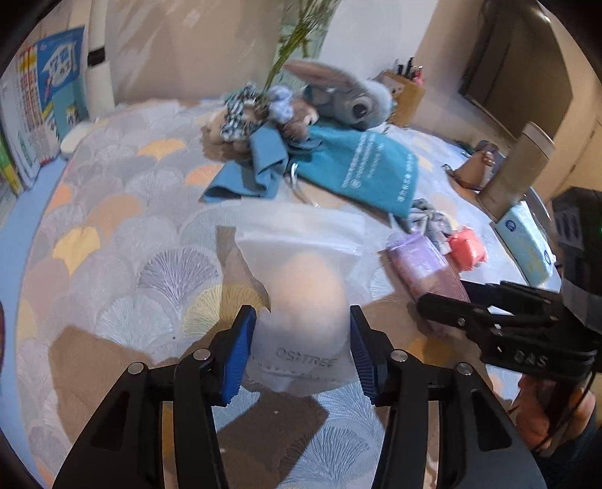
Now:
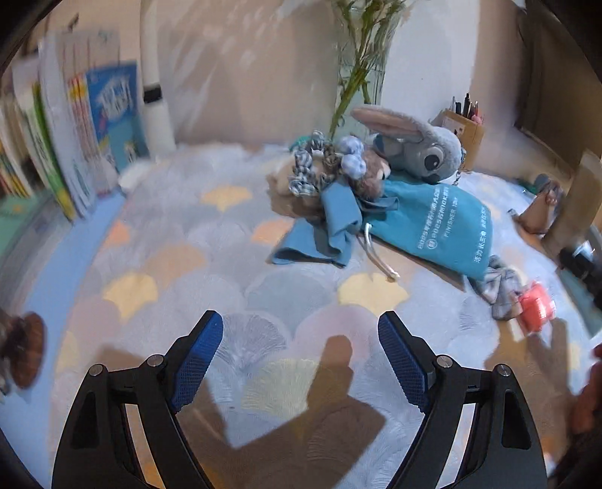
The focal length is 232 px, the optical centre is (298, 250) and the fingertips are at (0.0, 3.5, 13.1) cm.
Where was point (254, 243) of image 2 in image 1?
[187, 187]
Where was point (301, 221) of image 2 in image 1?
[231, 163]
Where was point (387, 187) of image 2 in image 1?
[314, 132]
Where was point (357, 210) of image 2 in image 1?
[283, 151]
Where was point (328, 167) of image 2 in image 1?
[258, 115]
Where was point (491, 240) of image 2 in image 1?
[416, 184]
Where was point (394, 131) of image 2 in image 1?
[324, 82]
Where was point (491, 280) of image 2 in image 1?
[418, 220]
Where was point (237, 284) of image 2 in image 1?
[172, 223]
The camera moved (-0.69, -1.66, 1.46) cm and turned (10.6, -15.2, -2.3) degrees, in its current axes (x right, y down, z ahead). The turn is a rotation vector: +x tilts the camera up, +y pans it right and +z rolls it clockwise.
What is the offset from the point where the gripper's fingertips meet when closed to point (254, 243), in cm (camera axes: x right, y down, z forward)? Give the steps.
Match in image 1: (187, 187)
Lens distortion: too large to triangulate
Depth: about 19.0 cm
Right of the camera = (x - centre x) * depth / focal length = (254 - 298) * 19.0 / 232 = -3.6 cm
Down from the camera = (y - centre y) * depth / focal length = (243 - 250) * 19.0 / 232 = -0.6 cm
Offset = (right, down, depth) - fingertips = (-3.6, -0.6, 19.0) - (0.0, 3.5, 13.1) = (-3.6, -4.1, 5.9) cm
Between the fingers? no
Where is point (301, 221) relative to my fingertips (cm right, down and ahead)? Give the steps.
Match in image 1: (231, 163)
Lens distortion: too large to triangulate
Depth: about 18.9 cm
Right of the camera = (x - centre x) * depth / focal length = (301 - 298) * 18.9 / 232 = 0.2 cm
Down from the camera = (y - centre y) * depth / focal length = (221 - 250) * 18.9 / 232 = -2.4 cm
Offset = (right, down, depth) - fingertips = (0.2, -2.4, 18.9) - (0.0, 3.5, 13.1) = (0.2, -5.9, 5.8) cm
Between the fingers? no
